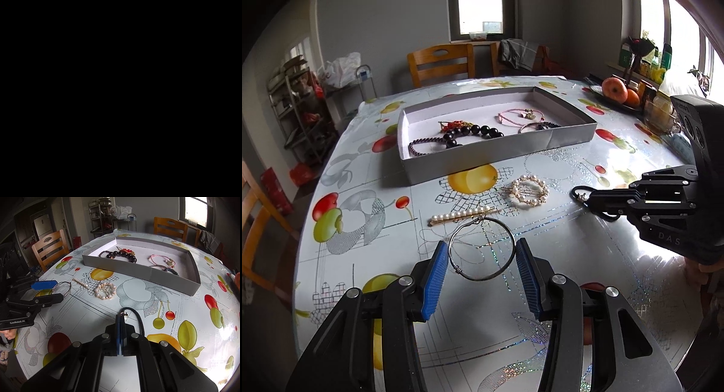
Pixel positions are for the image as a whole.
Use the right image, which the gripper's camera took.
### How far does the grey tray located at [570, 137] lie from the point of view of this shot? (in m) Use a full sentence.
The grey tray located at [570, 137] is at a depth of 0.241m.

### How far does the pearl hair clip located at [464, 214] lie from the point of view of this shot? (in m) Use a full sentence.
The pearl hair clip located at [464, 214] is at a depth of 0.175m.

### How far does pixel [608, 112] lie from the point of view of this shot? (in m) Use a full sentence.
Pixel [608, 112] is at a depth of 0.382m.

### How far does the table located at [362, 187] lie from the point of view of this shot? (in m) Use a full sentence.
The table located at [362, 187] is at a depth of 0.211m.

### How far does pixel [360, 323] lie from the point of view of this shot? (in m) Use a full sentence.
Pixel [360, 323] is at a depth of 0.050m.

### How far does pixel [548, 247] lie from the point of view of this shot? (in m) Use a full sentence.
Pixel [548, 247] is at a depth of 0.151m.

